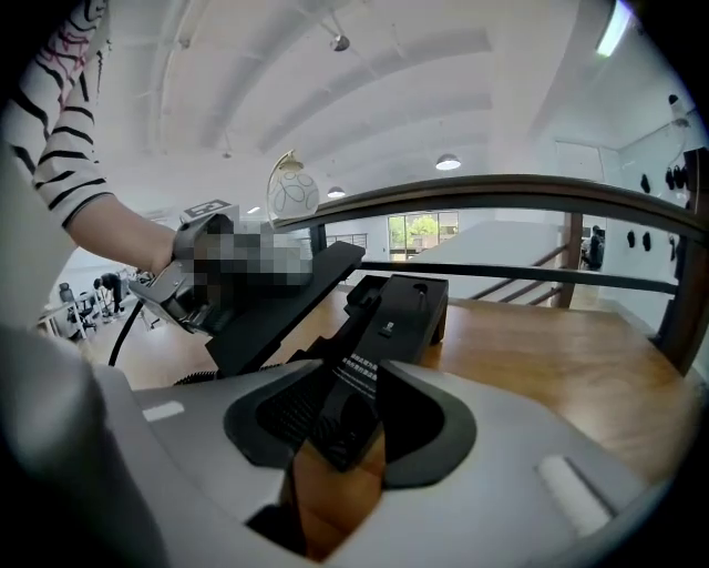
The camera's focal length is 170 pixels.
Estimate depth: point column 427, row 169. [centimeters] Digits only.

498.1

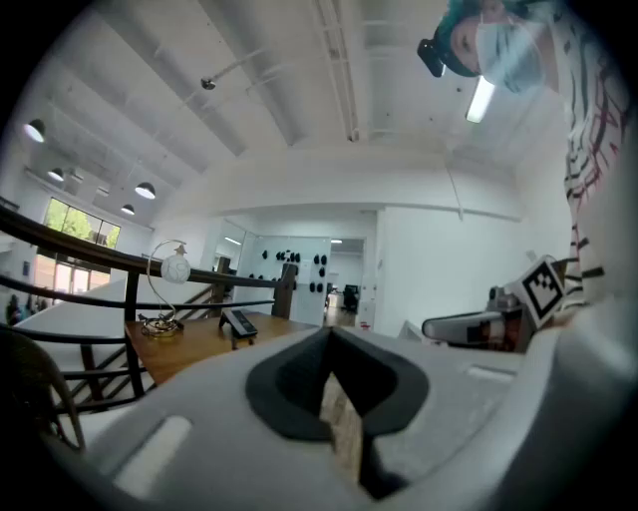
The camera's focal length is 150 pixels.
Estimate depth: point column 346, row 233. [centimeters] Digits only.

421.0

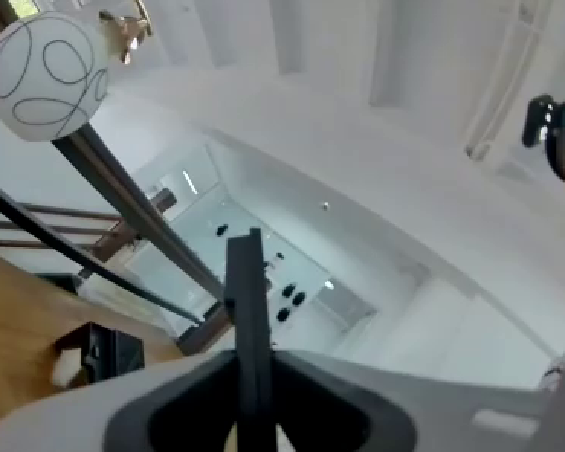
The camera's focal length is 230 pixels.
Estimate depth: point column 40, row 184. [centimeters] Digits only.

119.5

